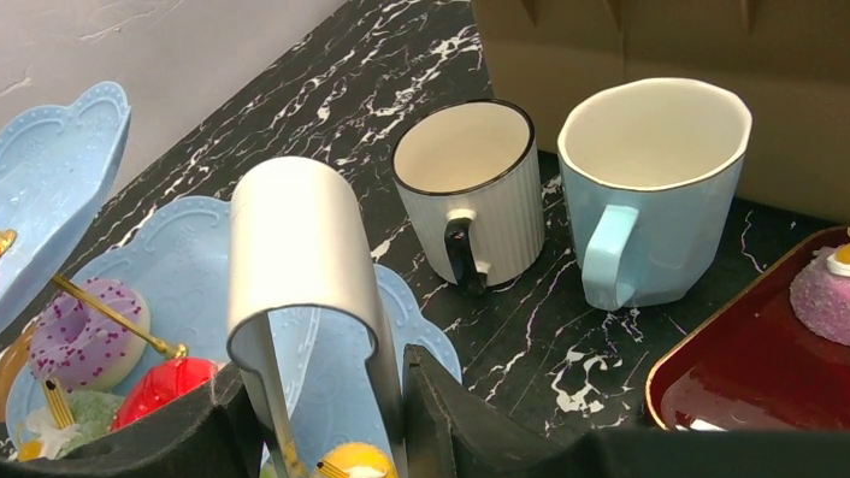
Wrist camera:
[request] The white mug at 466,163 must be brought in line with the gripper. Does it move left or right in the image?
[reply] left
[request] How far should the light-blue mug at 654,135 move left/right, up/down and forward/back, in the camera's frame, to reach where the white mug at 466,163 is? In inches, please.
[reply] left 3.4, down 0.1, forward 1.8
